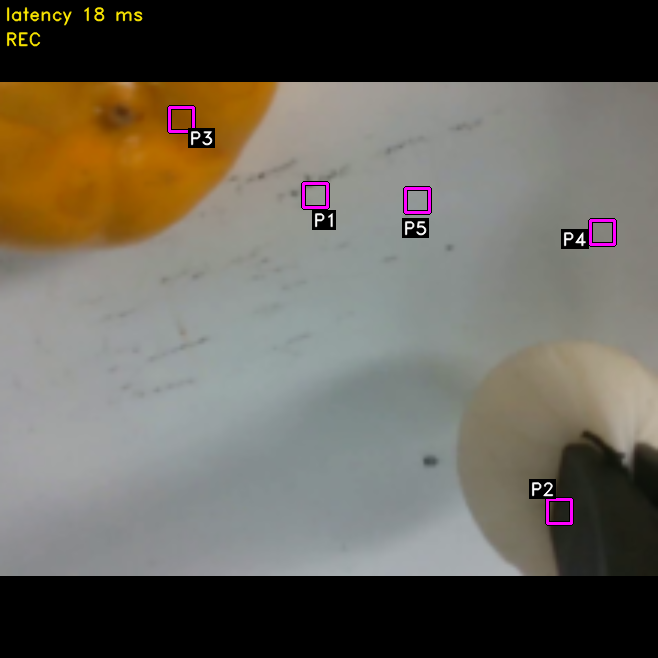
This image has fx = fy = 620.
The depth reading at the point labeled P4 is 157 millimetres.
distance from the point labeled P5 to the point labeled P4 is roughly 49 millimetres
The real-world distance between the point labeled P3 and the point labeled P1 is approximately 56 millimetres.
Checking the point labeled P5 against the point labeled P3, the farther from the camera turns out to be the point labeled P5.
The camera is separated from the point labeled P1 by 159 millimetres.
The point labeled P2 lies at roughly 111 millimetres from the camera.
